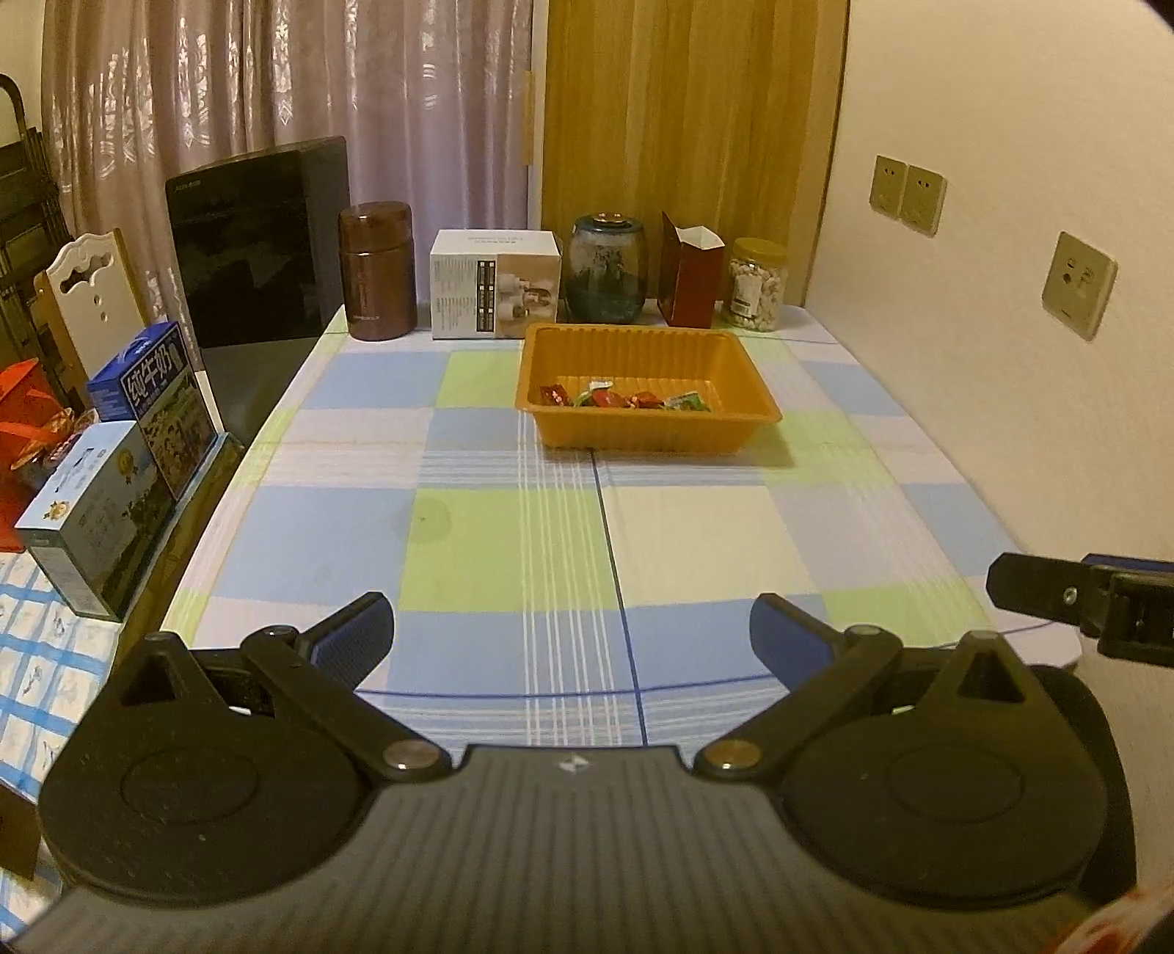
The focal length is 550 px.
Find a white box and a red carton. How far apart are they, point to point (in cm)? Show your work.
White box: pixel (496, 285), depth: about 72.4 cm
Red carton: pixel (688, 272), depth: about 76.0 cm
Gap across the image: about 27.7 cm
Depth gap = 76.0 - 72.4 = 3.6 cm
Distance = sqrt(gap across the image^2 + depth gap^2) = sqrt(27.7^2 + 3.6^2) = 27.9 cm
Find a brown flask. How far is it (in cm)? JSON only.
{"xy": [376, 272], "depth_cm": 69.8}
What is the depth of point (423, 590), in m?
0.42
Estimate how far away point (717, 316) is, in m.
0.88
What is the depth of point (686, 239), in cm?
77.7
